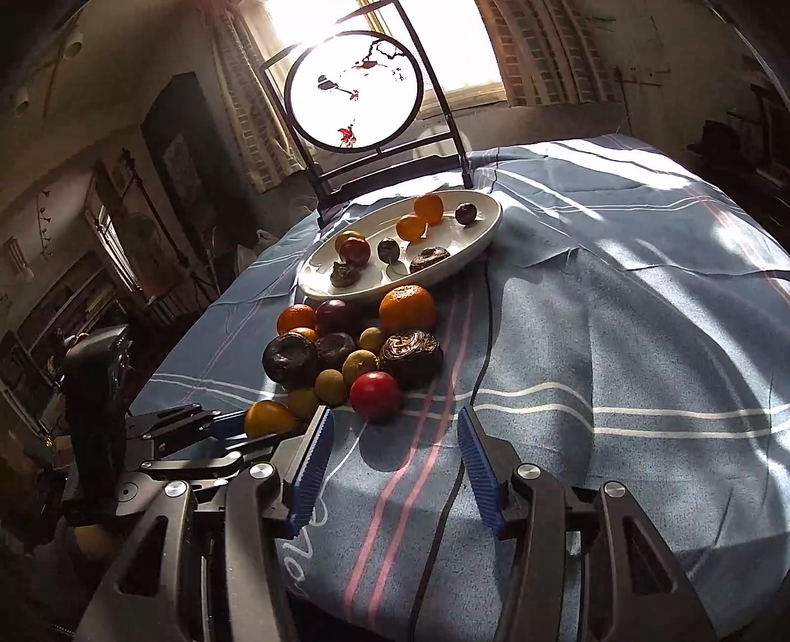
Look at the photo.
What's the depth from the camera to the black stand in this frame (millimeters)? The camera is separated from the black stand by 486 millimetres.
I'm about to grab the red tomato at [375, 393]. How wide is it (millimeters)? In reality, the red tomato at [375, 393] is 32 millimetres wide.
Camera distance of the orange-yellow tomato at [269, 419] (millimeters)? The depth at the orange-yellow tomato at [269, 419] is 184 millimetres.
